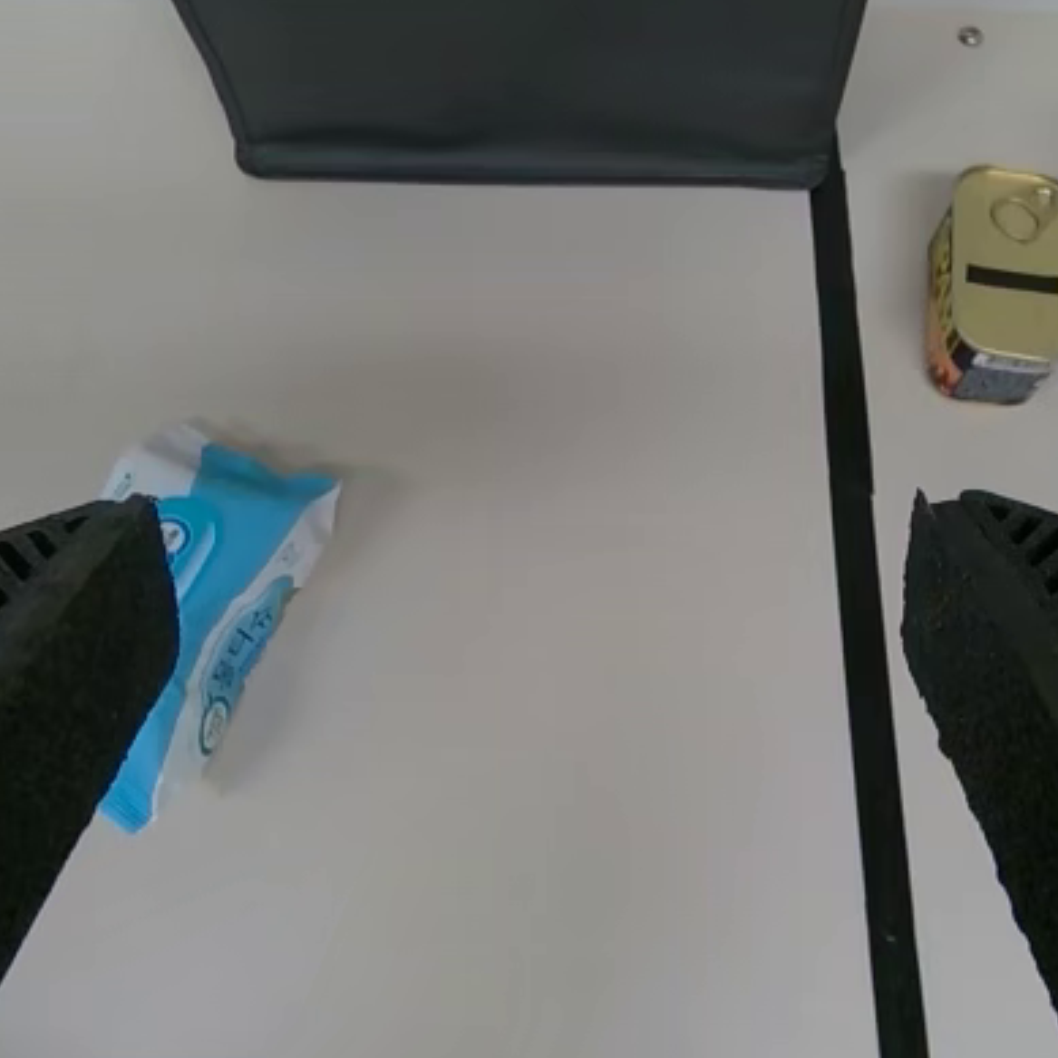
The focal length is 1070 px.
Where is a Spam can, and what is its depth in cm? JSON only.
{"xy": [1004, 259], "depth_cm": 46.9}
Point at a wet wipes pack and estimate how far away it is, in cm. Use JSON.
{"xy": [243, 523], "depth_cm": 41.1}
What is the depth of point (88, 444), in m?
0.472
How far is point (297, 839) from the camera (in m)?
0.405
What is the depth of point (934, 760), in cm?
42.1
